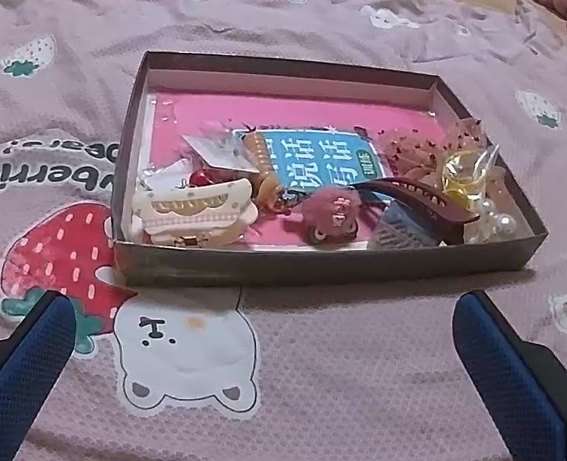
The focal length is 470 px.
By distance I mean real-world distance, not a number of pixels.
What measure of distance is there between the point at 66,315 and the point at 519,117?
520 mm

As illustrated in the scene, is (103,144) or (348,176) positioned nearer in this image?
(103,144)

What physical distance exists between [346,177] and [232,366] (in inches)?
7.42

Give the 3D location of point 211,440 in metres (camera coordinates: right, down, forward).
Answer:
(-0.034, 0.104, 0.211)

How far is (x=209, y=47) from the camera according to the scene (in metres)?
0.469

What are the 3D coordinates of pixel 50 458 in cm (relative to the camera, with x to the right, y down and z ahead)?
(-10.8, 11.3, 18.4)

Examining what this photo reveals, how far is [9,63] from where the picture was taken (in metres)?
0.384

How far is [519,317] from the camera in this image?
0.296 meters

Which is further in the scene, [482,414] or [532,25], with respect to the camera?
[532,25]

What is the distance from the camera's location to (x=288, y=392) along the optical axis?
0.782 feet

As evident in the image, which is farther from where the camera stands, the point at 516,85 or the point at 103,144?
the point at 516,85

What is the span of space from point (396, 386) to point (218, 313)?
11.0 cm

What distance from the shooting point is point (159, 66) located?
397 millimetres

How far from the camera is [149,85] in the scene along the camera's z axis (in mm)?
402

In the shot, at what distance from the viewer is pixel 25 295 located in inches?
9.42

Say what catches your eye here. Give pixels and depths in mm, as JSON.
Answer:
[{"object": "shallow brown box", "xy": [323, 267], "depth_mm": 276}, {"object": "dark maroon clip", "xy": [421, 206], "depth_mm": 301}, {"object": "pink bear charm", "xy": [331, 218], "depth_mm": 306}]

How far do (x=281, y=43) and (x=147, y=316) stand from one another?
0.366 meters

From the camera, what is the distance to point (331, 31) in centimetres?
53.7
